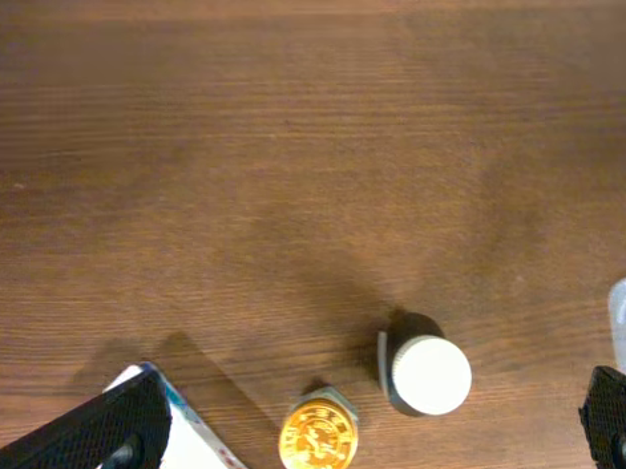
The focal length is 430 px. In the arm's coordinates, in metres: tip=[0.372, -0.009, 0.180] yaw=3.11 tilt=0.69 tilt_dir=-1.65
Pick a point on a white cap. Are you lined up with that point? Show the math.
White cap: pixel (433, 376)
Where the gripper would land, going straight down: (364, 358)
Gap right in the picture ≈ 0.026 m
Gap up in the picture ≈ -0.003 m
Picture right, in the arm's axes = (cos(yaw), sin(yaw)) = (cos(3.11), sin(3.11)) = (-1.000, 0.032)
Picture up, in the arm's axes = (-sin(yaw), cos(yaw)) = (-0.032, -1.000)
Move = gap right × picture right + gap up × picture up = 0.026 × (-1.000, 0.032) + (-0.003) × (-0.032, -1.000) = (-0.026, 0.004) m
Target = tip + move = (0.372, -0.009) + (-0.026, 0.004) = (0.346, -0.005) m
Distance to move = √((-0.026)² + 0.004²) = 0.026 m
Lined up (within 0.02 m)? 0.026 ≥ 0.02, so no
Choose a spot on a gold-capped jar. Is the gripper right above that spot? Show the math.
Gold-capped jar: pixel (318, 440)
Where the gripper would land, going straight down: (364, 358)
Gap right in the picture ≈ -0.024 m
Gap up in the picture ≈ -0.039 m
Picture right, in the arm's axes = (cos(yaw), sin(yaw)) = (cos(3.11), sin(3.11)) = (-1.000, 0.032)
Picture up, in the arm's axes = (-sin(yaw), cos(yaw)) = (-0.032, -1.000)
Move = gap right × picture right + gap up × picture up = -0.024 × (-1.000, 0.032) + (-0.039) × (-0.032, -1.000) = (0.025, 0.038) m
Target = tip + move = (0.372, -0.009) + (0.025, 0.038) = (0.397, 0.029) m
Distance to move = √(0.025² + 0.038²) = 0.045 m
Lined up (within 0.02 m)? 0.045 ≥ 0.02, so no
